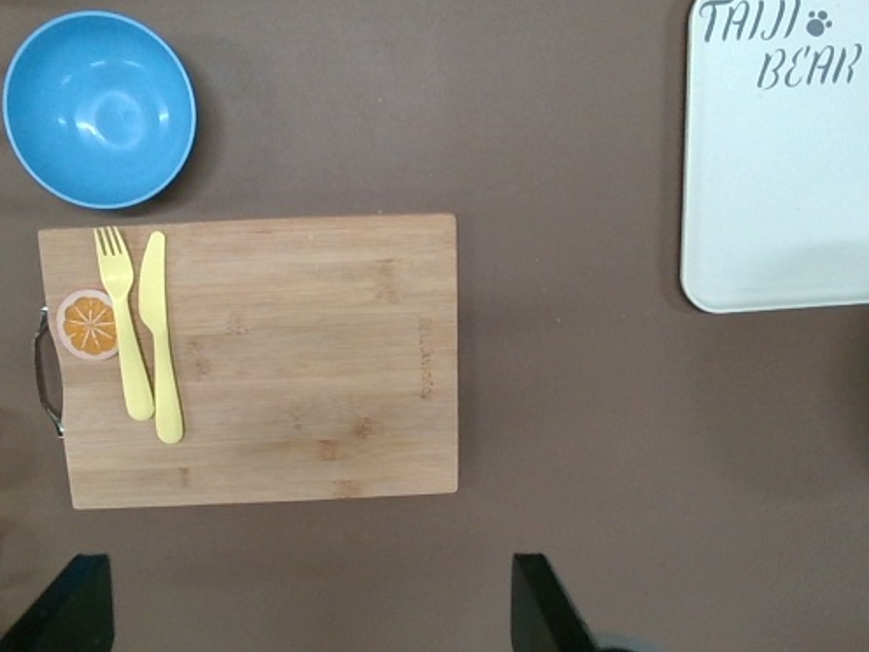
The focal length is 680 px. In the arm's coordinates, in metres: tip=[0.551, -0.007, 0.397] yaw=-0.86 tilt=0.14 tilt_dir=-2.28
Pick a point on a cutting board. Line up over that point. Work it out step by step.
Cutting board: pixel (312, 323)
Spot straight below the gripper: (333, 283)
Gap right in the image ~ -0.017 m
Gap up in the image ~ -0.033 m
Image right, in the arm's axes = (cos(yaw), sin(yaw)) = (cos(-0.86), sin(-0.86)) = (0.652, -0.758)
Image up, in the arm's axes = (-sin(yaw), cos(yaw)) = (0.758, 0.652)
Move = gap right * image right + gap up * image up = -0.017 * (0.652, -0.758) + (-0.033) * (0.758, 0.652) = (-0.036, -0.009) m
Goal = tip + move = (0.551, -0.007) + (-0.036, -0.009) = (0.515, -0.016) m
Length of the move = sqrt((-0.036)**2 + (-0.009)**2) = 0.037 m
Already lined up (within 0.02 m)? 0.037 >= 0.02, so no
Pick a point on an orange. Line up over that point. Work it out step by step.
Orange: pixel (83, 321)
Spot straight below the gripper: (333, 283)
Gap right in the image ~ -0.200 m
Gap up in the image ~ -0.026 m
Image right, in the arm's axes = (cos(yaw), sin(yaw)) = (cos(-0.86), sin(-0.86)) = (0.652, -0.758)
Image up, in the arm's axes = (-sin(yaw), cos(yaw)) = (0.758, 0.652)
Move = gap right * image right + gap up * image up = -0.200 * (0.652, -0.758) + (-0.026) * (0.758, 0.652) = (-0.150, 0.135) m
Goal = tip + move = (0.551, -0.007) + (-0.150, 0.135) = (0.401, 0.128) m
Length of the move = sqrt((-0.150)**2 + 0.135**2) = 0.202 m
Already lined up (within 0.02 m)? 0.202 >= 0.02, so no
